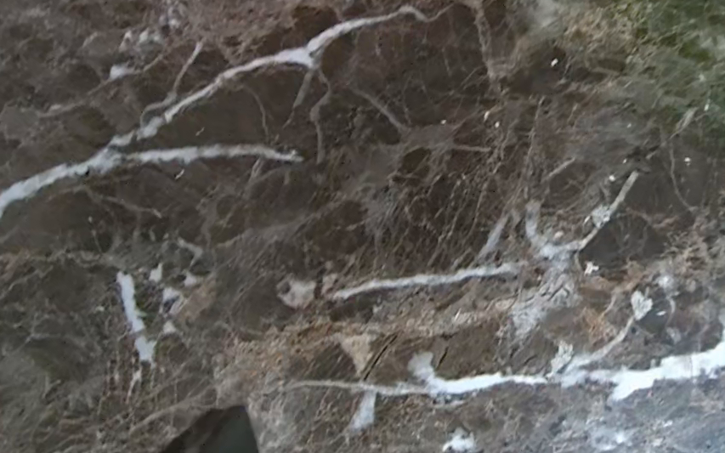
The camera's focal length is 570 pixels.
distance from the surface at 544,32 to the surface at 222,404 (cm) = 20.8
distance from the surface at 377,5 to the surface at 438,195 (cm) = 9.3
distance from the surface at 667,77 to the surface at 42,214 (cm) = 29.5
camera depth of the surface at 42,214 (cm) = 31.7
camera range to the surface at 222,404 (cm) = 28.7
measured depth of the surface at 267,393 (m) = 0.282
